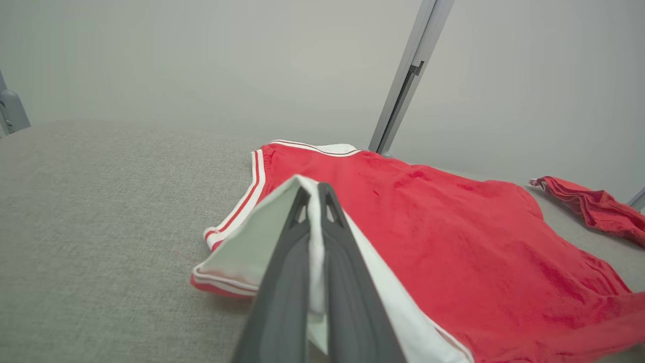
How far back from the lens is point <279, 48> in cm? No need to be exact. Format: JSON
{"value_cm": 58}

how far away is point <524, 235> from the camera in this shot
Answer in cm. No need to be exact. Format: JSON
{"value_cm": 30}

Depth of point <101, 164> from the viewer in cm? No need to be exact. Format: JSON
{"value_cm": 27}

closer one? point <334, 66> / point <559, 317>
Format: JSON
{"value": "point <559, 317>"}

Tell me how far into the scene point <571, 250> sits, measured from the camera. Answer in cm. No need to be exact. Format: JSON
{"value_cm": 30}

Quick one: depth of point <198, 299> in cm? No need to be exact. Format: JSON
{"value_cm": 17}

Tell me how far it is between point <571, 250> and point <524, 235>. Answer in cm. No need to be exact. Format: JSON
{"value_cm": 7}

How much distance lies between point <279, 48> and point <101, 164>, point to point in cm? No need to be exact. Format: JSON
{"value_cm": 45}

